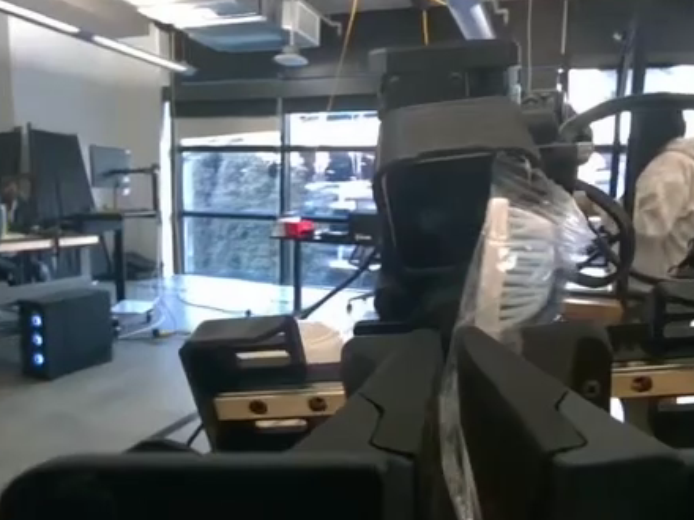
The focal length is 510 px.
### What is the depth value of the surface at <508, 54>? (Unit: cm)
18.7 centimetres

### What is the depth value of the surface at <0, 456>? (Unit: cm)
238.4 centimetres

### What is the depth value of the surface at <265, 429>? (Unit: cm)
16.8 centimetres

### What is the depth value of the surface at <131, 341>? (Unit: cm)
411.7 centimetres

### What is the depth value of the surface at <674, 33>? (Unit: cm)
402.0 centimetres

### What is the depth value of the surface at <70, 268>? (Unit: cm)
369.2 centimetres

